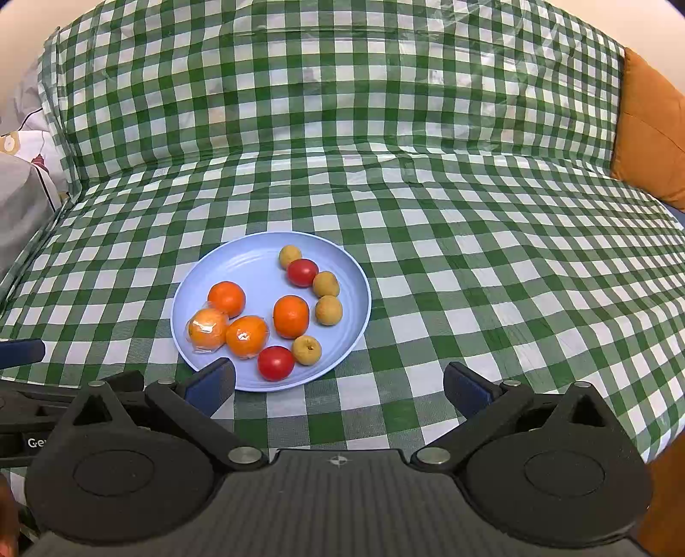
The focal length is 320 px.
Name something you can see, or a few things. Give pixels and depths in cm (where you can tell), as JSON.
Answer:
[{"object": "light blue plate", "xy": [257, 257], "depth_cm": 36.9}, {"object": "orange cushion", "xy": [647, 133]}]

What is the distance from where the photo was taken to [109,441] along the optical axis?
5.0cm

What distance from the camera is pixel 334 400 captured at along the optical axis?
259 millimetres

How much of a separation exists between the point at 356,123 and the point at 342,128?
0.100 ft

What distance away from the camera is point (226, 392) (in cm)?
11.6

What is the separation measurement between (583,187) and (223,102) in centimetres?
79.8

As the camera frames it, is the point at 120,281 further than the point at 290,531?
Yes

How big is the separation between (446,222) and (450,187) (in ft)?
0.36

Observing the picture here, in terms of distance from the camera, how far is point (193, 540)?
0.03 meters

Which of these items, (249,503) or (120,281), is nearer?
(249,503)

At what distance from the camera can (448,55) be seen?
49.1cm

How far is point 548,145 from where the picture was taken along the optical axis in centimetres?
61.0

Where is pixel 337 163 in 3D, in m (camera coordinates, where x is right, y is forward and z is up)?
(-0.004, 0.525, 0.215)

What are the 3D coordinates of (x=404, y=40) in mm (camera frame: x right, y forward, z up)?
(124, 471, 474)

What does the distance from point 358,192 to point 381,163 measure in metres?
0.10

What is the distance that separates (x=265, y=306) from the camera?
32.5 cm

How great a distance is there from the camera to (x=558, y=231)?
43.9 cm

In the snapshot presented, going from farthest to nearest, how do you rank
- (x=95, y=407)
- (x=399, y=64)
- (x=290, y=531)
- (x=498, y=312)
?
1. (x=399, y=64)
2. (x=498, y=312)
3. (x=95, y=407)
4. (x=290, y=531)
